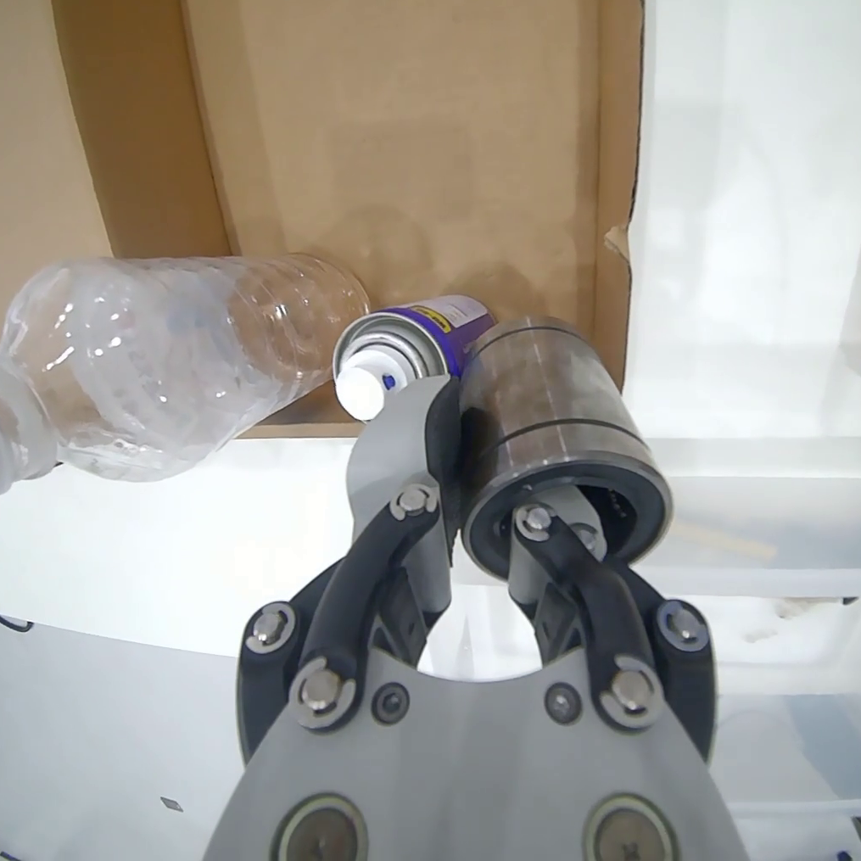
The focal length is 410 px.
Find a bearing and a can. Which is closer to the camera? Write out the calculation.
Bearing: pixel (562, 408), depth ≈ 11.4 cm
Can: pixel (420, 339), depth ≈ 14.3 cm
Depths: 11.4 < 14.3
Closer to the camera: bearing
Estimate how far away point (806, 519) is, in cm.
22.6
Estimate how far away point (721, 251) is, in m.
0.199
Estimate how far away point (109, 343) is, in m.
0.102
